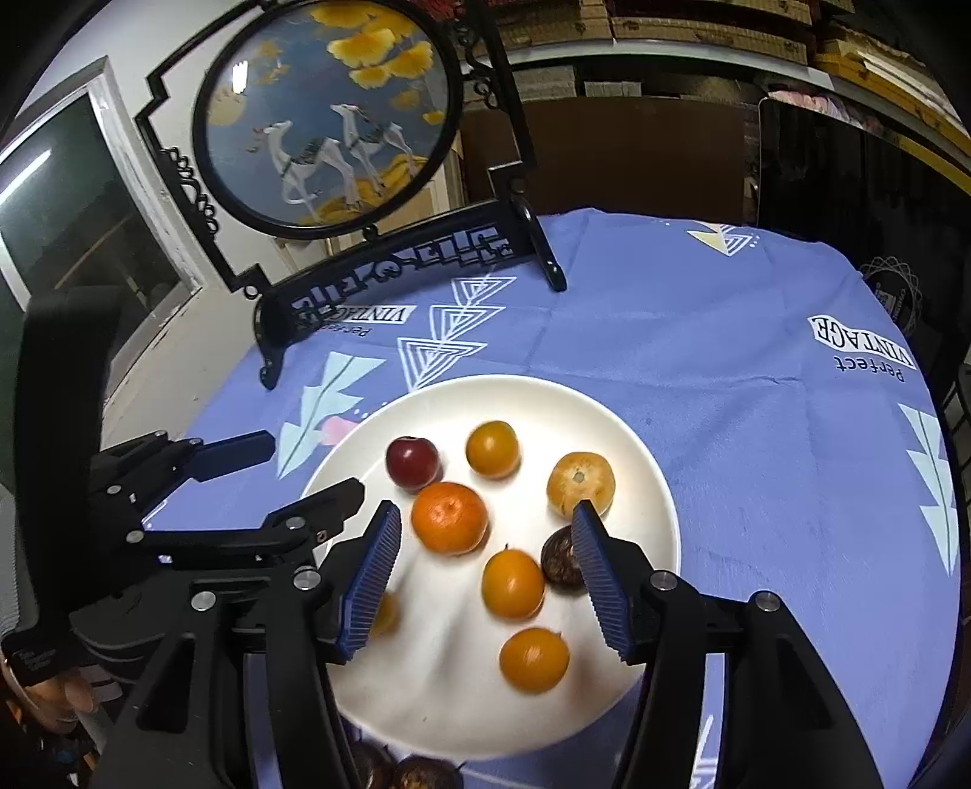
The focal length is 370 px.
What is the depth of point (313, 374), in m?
0.41
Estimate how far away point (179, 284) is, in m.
0.93
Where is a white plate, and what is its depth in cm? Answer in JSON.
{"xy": [426, 689], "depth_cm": 17.6}
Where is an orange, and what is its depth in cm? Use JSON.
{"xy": [449, 519], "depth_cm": 20.7}
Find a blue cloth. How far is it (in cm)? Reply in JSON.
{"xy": [794, 434], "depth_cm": 21.2}
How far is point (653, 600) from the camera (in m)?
0.07
